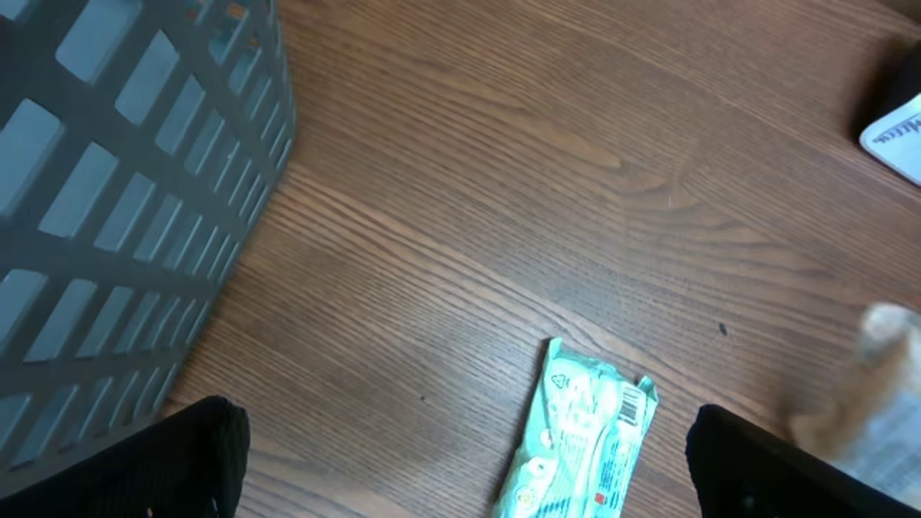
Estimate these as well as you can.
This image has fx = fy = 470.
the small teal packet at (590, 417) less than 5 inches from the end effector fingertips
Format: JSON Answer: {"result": false}
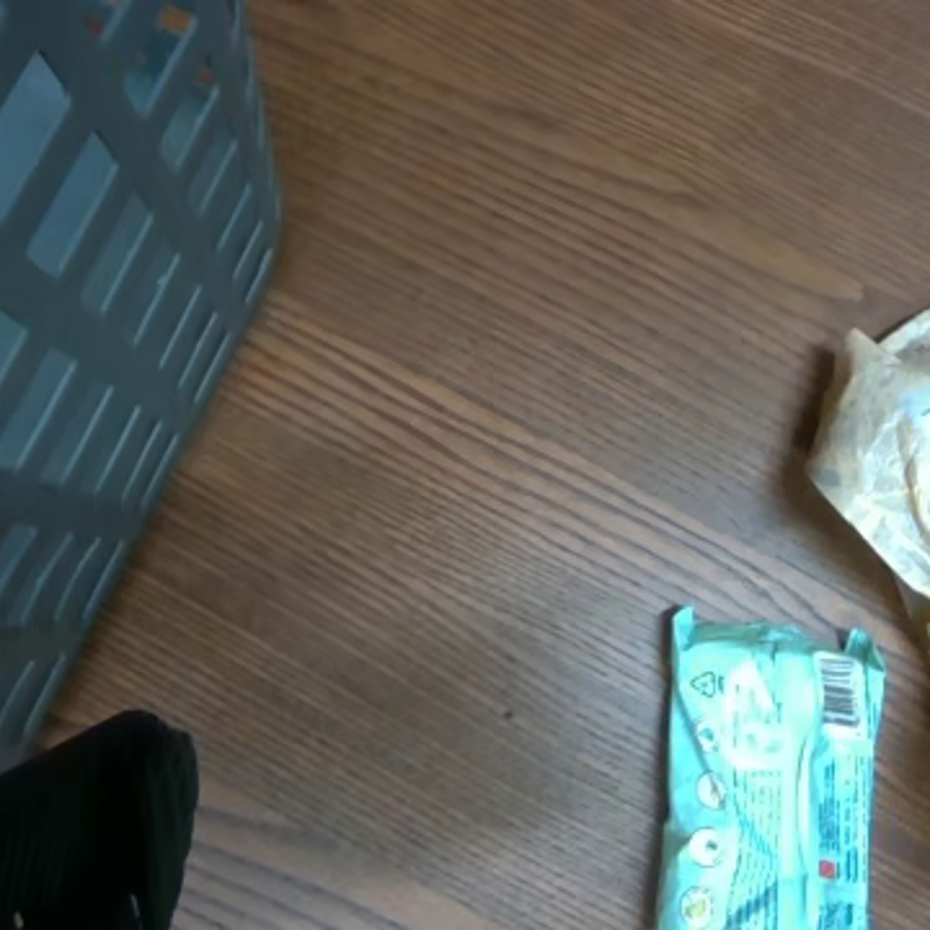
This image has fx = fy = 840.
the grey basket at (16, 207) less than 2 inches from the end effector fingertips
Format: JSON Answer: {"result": false}
